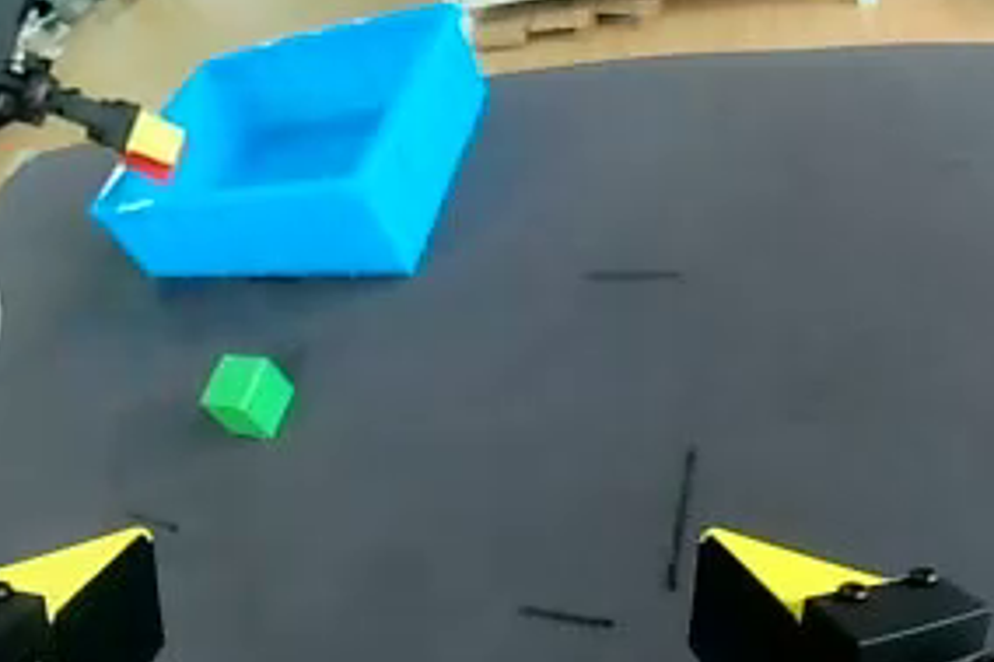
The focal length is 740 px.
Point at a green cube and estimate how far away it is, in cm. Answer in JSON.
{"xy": [250, 390], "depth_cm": 35.2}
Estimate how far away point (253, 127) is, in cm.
56.6
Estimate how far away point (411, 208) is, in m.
0.395
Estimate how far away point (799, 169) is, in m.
0.349
